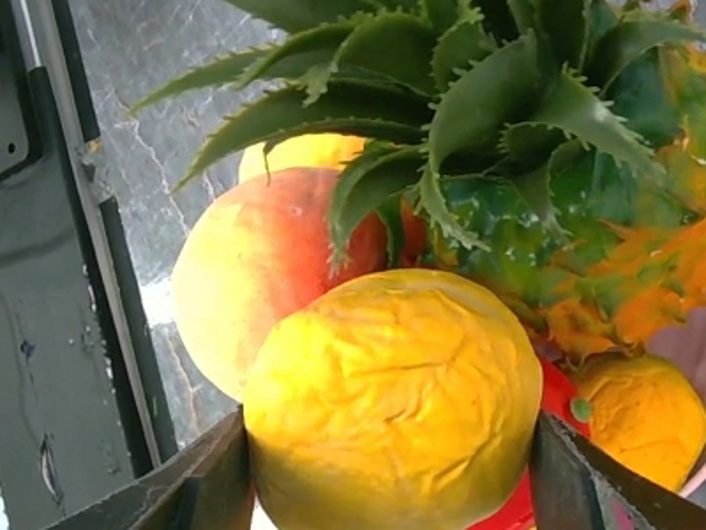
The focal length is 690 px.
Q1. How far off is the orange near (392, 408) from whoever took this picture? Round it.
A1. 5 inches, roughly.

